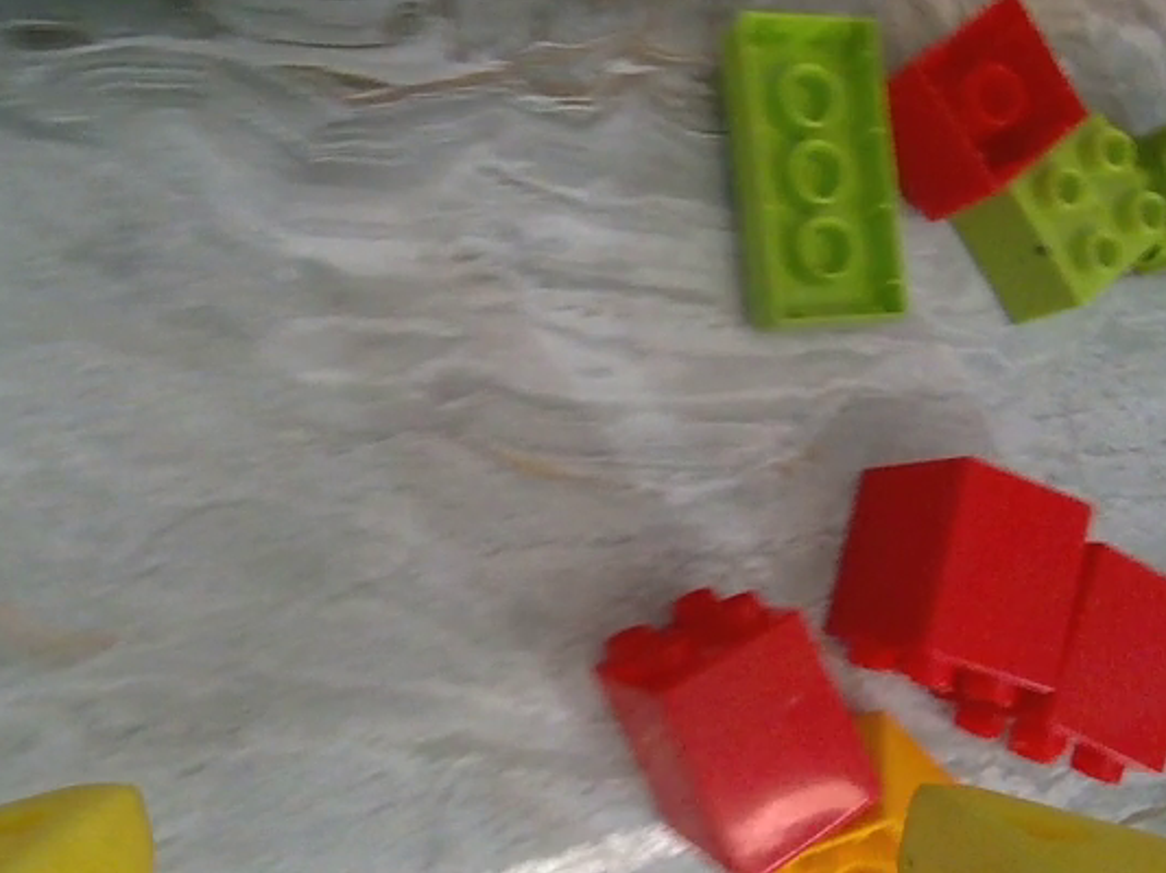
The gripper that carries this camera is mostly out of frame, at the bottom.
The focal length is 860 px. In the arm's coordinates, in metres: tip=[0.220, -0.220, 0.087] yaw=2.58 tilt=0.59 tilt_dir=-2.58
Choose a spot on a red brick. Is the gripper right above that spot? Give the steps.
Red brick: pixel (739, 730)
Going straight down, the gripper lands at: (420, 725)
Offset right in the picture: about 0.050 m
Offset up in the picture: about 0.002 m
Picture right, in the arm's axes = (cos(yaw), sin(yaw)) = (cos(2.58), sin(2.58)) = (-0.846, 0.533)
Picture up, in the arm's axes = (-sin(yaw), cos(yaw)) = (-0.533, -0.846)
Move = offset right * picture right + offset up * picture up = 0.050 * (-0.846, 0.533) + 0.002 * (-0.533, -0.846) = (-0.043, 0.025) m
Target = tip + move = (0.220, -0.220) + (-0.043, 0.025) = (0.177, -0.195) m
Length of the move = sqrt((-0.043)^2 + 0.025^2) = 0.050 m
Lined up (within 0.02 m)? 0.050 >= 0.02, so no
